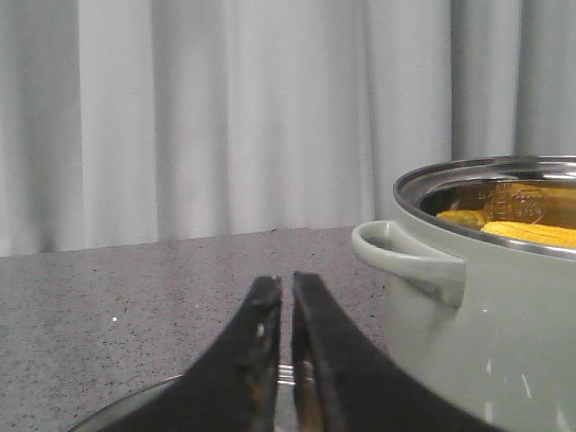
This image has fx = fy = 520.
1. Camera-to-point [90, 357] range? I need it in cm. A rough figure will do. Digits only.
42
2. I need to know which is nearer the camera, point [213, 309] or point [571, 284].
point [571, 284]
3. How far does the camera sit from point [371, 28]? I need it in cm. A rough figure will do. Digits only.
67
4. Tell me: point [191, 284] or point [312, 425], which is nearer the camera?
point [312, 425]
